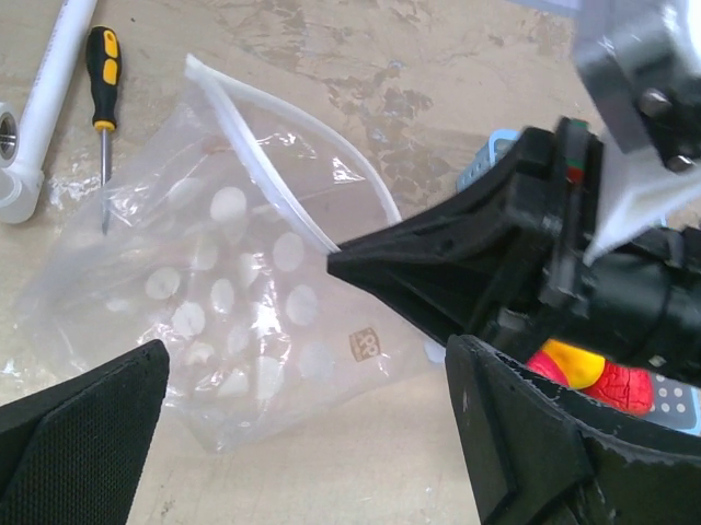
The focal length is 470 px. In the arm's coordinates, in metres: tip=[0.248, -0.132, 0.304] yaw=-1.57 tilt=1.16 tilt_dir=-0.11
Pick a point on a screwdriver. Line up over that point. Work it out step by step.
Screwdriver: at (104, 54)
Going straight down, the gripper lands at: (241, 387)
Gap right in the picture ≈ -0.146 m
Gap up in the picture ≈ 0.292 m
Picture right, in the arm's axes = (cos(yaw), sin(yaw)) = (cos(-1.57), sin(-1.57)) = (0.001, -1.000)
Picture up, in the arm's axes = (-sin(yaw), cos(yaw)) = (1.000, 0.001)
Move = gap right * picture right + gap up * picture up = -0.146 * (0.001, -1.000) + 0.292 * (1.000, 0.001) = (0.292, 0.146) m
Target = tip + move = (0.248, -0.132) + (0.292, 0.146) = (0.540, 0.014) m
Length of the move = sqrt(0.292^2 + 0.146^2) = 0.326 m
Lined up before the move (within 0.02 m)? 0.326 >= 0.02, so no
